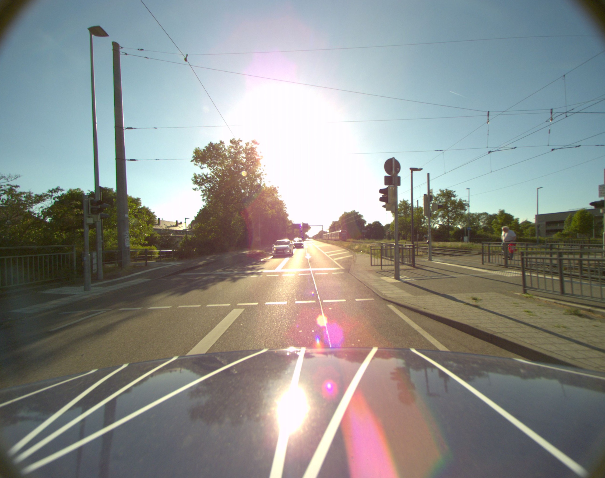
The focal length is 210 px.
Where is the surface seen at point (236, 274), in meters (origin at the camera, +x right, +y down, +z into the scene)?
(-3.33, 1.65, 10.51)

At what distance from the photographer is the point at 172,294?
276 inches

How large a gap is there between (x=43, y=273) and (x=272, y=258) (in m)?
12.6

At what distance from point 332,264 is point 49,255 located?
12394mm

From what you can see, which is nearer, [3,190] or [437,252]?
[3,190]

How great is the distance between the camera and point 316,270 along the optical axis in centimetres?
1077

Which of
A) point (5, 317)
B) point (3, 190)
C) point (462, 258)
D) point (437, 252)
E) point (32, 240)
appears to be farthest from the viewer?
point (437, 252)

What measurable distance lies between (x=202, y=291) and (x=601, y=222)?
11241cm

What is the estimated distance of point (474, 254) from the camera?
51.5ft

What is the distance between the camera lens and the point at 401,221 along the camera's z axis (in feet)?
219

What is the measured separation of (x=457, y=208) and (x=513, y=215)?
1038cm

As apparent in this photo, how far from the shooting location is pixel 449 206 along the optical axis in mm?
43178

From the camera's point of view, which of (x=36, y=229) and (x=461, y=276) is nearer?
(x=461, y=276)

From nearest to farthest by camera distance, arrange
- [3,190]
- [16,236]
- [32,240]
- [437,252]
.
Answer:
[16,236], [32,240], [3,190], [437,252]

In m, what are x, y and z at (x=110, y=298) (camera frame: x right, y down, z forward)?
(-6.37, 1.87, 7.02)

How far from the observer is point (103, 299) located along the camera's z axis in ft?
22.4

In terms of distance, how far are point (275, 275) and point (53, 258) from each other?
7.90 metres

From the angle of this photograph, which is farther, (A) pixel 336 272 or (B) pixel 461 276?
(A) pixel 336 272

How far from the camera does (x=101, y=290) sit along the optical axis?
7.70 m

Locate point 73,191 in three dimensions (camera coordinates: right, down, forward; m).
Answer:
(-34.82, -7.44, 32.11)

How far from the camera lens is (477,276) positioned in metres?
7.42

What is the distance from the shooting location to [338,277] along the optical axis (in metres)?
8.70

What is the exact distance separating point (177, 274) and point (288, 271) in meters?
5.61
